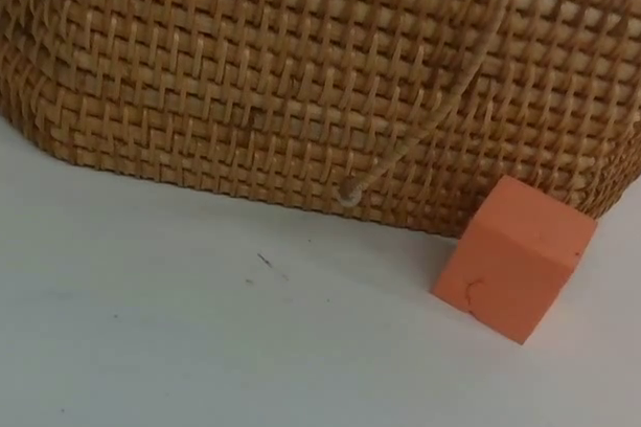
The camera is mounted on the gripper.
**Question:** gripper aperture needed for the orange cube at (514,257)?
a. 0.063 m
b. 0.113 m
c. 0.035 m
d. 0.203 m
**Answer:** c

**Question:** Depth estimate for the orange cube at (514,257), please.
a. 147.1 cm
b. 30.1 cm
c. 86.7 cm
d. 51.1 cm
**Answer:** b

